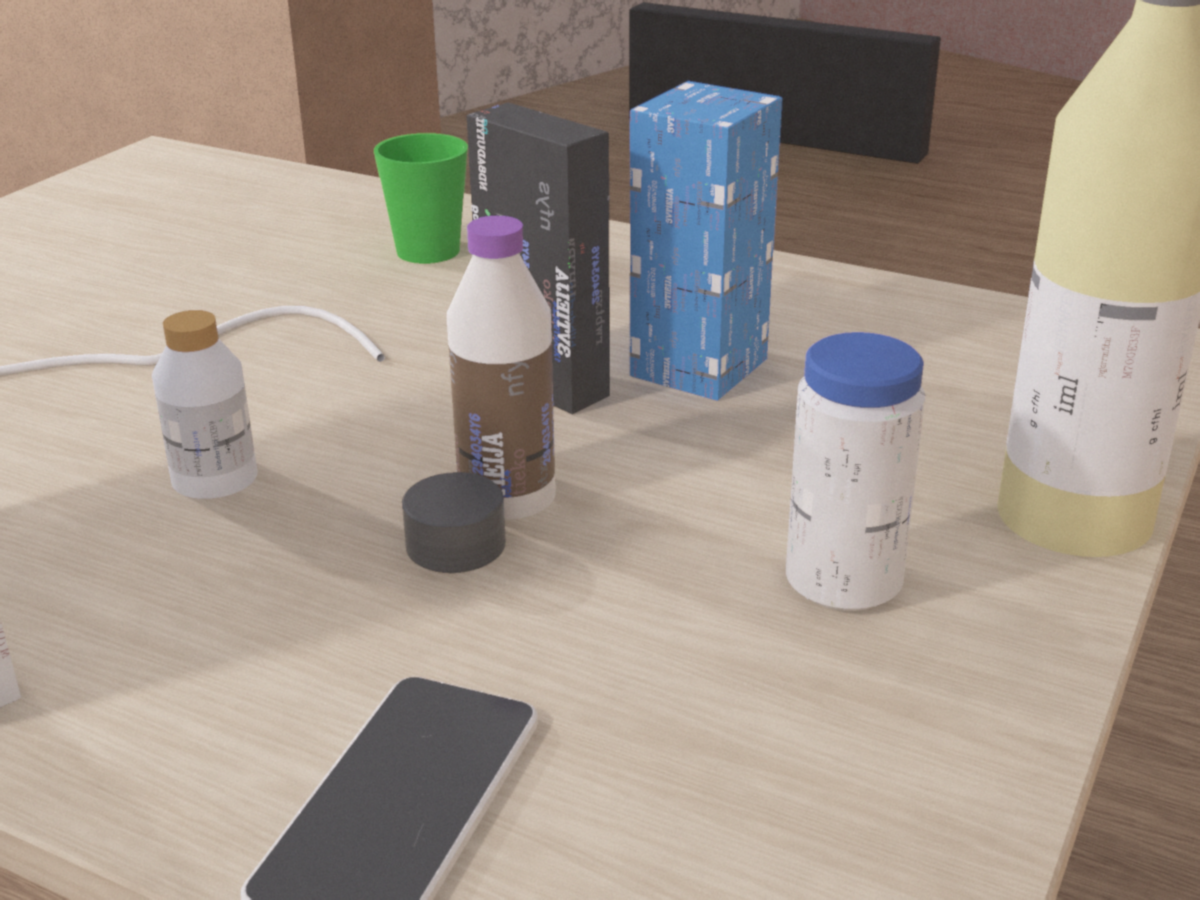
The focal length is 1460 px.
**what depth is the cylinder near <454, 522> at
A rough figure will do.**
79 cm

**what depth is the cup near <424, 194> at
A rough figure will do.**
115 cm

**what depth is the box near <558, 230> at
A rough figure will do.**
90 cm

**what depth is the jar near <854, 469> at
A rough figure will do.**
72 cm

